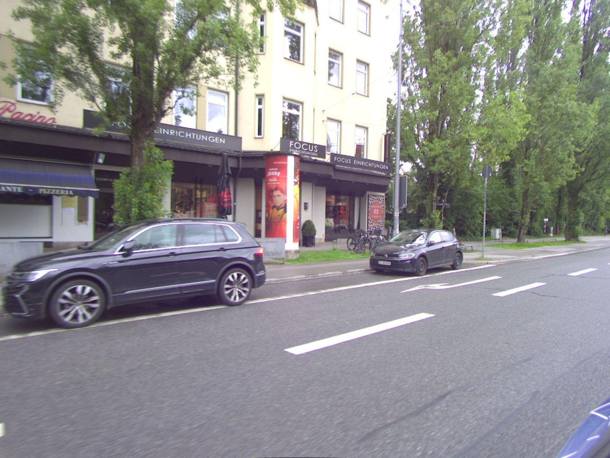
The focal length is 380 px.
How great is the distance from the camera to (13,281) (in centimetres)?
546

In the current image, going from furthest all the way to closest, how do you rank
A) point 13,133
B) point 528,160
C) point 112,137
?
1. point 528,160
2. point 112,137
3. point 13,133

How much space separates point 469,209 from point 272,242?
2653cm

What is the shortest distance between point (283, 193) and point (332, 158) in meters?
8.98

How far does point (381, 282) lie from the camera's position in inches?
403

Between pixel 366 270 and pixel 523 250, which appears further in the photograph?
pixel 523 250

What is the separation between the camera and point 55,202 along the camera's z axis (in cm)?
1519

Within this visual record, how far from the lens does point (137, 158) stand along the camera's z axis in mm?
11277

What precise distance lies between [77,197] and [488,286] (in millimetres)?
15626

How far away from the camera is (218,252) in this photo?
708cm

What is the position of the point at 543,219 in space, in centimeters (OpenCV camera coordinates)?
(3311, -133, 5313)

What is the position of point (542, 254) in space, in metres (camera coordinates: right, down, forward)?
(12.79, 1.32, 20.60)

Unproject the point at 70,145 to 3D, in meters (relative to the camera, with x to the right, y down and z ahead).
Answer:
(-9.03, -3.11, 14.42)

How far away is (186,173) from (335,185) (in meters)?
9.89

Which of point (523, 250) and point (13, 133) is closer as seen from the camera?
point (13, 133)

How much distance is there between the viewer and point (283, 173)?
14.9 m

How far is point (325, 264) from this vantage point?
44.1 feet

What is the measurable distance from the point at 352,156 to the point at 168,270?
1908 cm

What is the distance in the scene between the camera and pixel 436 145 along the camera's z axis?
18.8m

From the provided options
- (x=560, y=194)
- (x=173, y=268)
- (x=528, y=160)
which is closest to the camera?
(x=173, y=268)

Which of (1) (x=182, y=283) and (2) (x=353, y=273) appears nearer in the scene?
(1) (x=182, y=283)

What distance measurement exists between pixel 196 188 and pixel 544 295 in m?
24.8

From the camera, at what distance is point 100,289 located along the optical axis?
5.79m
